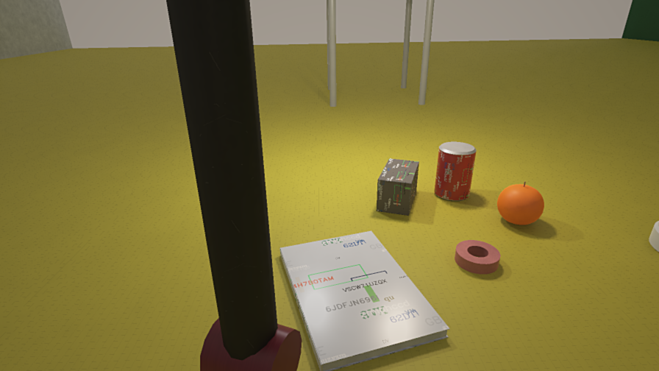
(1) Say the depth of the can at pixel (454, 171). I need it in m. No need to be exact. Answer in JSON.
Solution: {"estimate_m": 0.77}
(2) What's the distance from my viewpoint to the book at pixel (357, 301), in m? No need to be exact. Answer in JSON.
Solution: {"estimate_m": 0.51}
(3) What is the depth value of the box at pixel (397, 186), in m? No need to be exact. Answer in JSON.
Solution: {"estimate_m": 0.73}
(4) Report the depth difference of point (592, 133) with respect to point (304, 336). I need it in m. No need to be exact. Answer in JSON.
Solution: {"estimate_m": 0.74}
(5) How far off is the box at pixel (397, 186) from the book at pixel (357, 301), in m? No need to be exact. Answer in JSON.
Solution: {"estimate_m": 0.28}
(6) What depth would a depth sensor at the camera report for point (435, 296), in m? No need to be exact. Answer in JSON.
Solution: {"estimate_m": 0.54}
